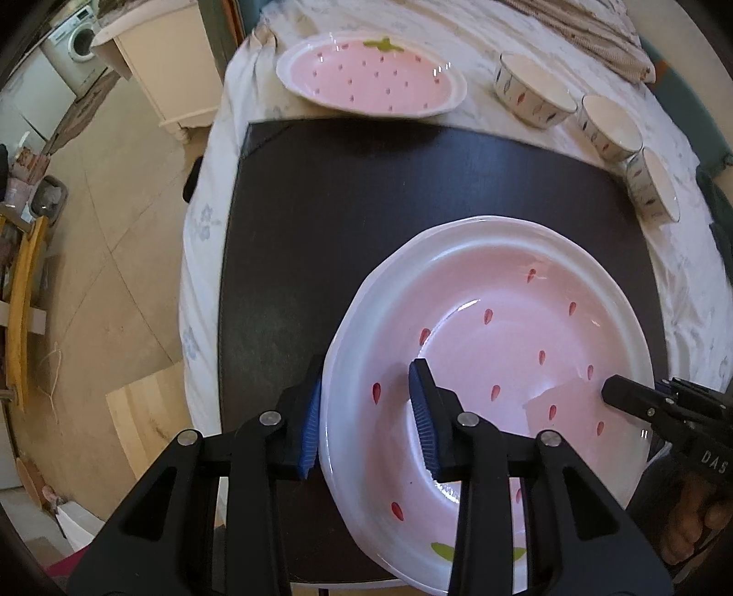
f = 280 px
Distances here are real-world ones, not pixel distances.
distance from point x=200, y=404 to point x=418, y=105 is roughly 32.9 centimeters
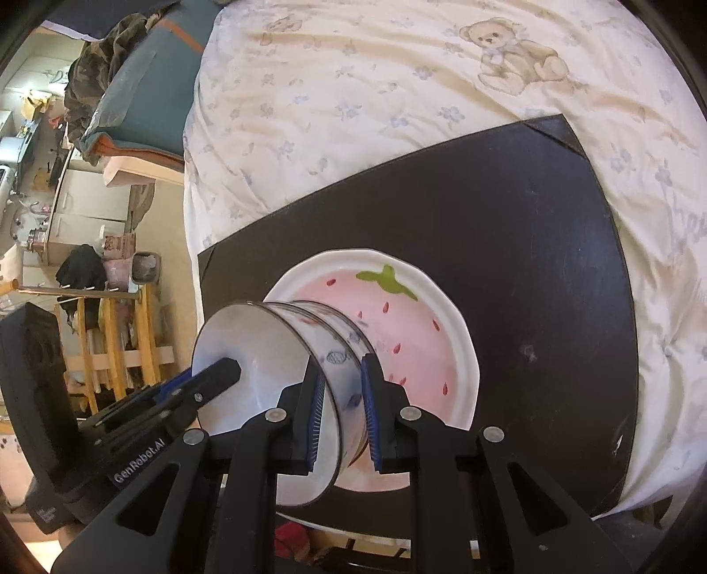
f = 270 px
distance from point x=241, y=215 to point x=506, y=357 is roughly 33.4 centimeters
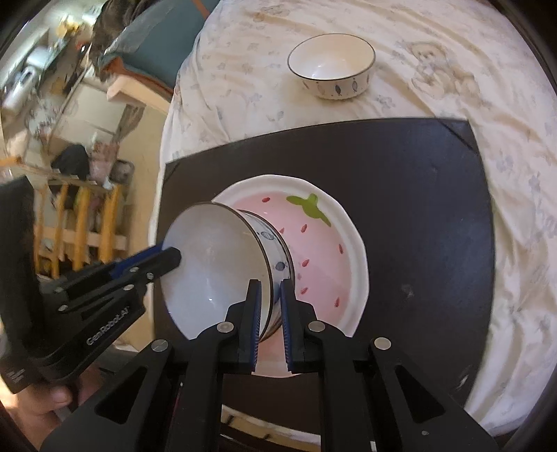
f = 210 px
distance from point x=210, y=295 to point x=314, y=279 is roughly 9.7 centimeters
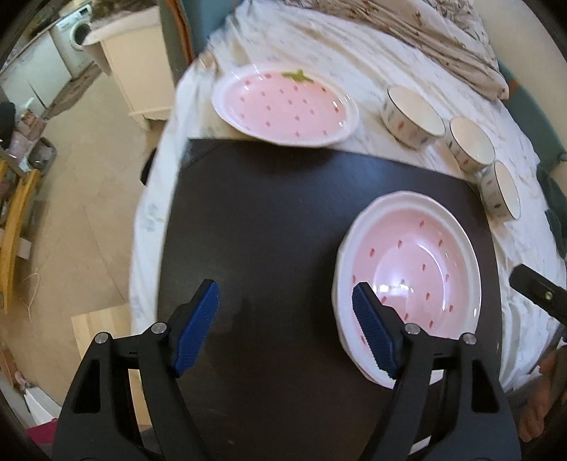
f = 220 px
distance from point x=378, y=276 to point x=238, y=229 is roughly 14.0 centimeters
